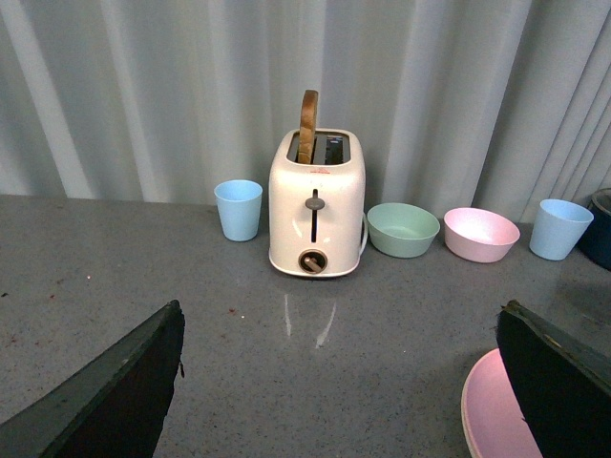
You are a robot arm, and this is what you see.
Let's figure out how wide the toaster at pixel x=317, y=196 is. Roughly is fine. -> Roughly 12 cm
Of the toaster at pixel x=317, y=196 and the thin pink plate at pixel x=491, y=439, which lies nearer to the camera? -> The thin pink plate
